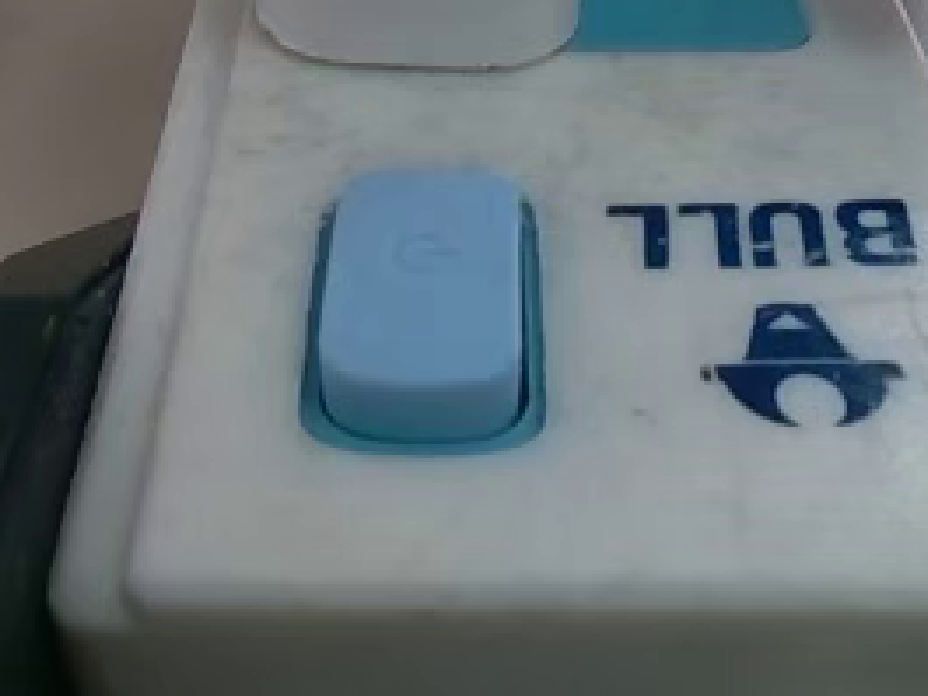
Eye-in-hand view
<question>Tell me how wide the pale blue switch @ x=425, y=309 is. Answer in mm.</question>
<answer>11</answer>
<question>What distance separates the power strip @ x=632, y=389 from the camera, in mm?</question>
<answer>75</answer>
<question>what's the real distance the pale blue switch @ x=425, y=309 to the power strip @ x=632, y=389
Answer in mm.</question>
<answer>12</answer>
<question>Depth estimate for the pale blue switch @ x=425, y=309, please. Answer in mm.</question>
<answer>74</answer>
